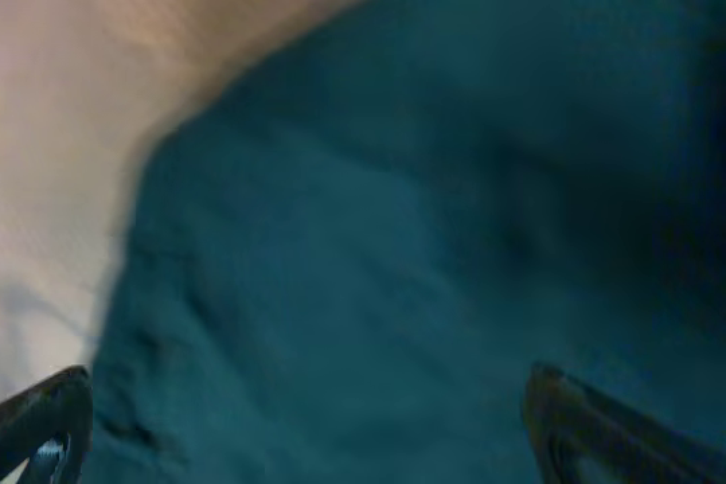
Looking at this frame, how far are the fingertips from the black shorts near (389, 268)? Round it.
Approximately 0.17 meters
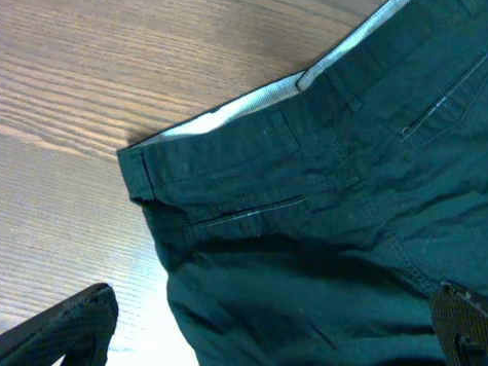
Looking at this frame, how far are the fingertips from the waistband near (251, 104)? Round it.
Approximately 0.28 meters
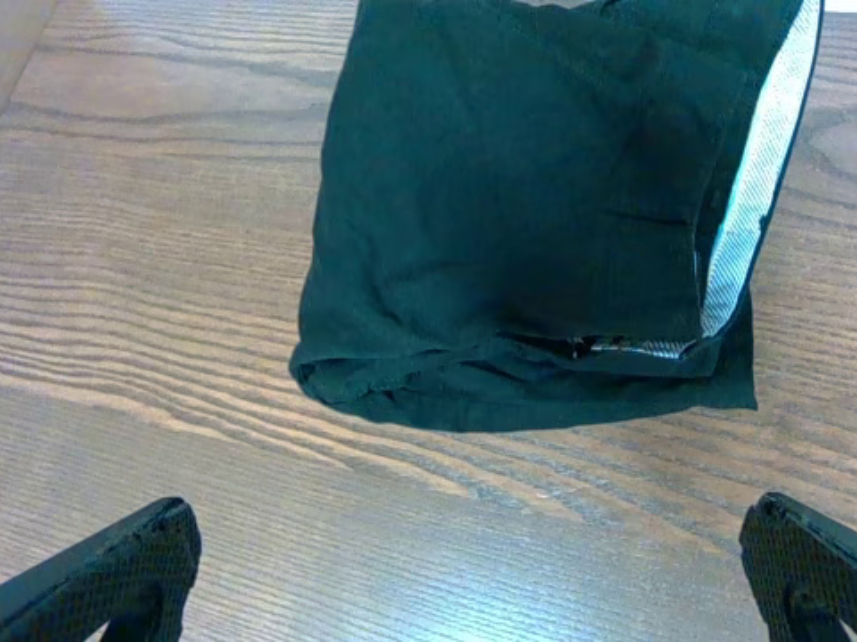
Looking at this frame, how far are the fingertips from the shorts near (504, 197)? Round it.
Approximately 0.24 meters
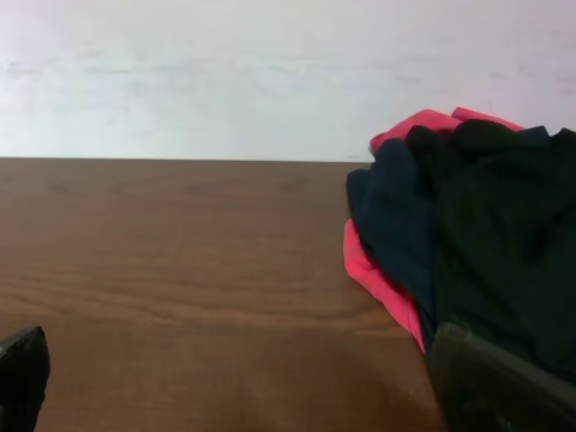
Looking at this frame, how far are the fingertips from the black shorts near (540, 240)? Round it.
Approximately 0.29 meters
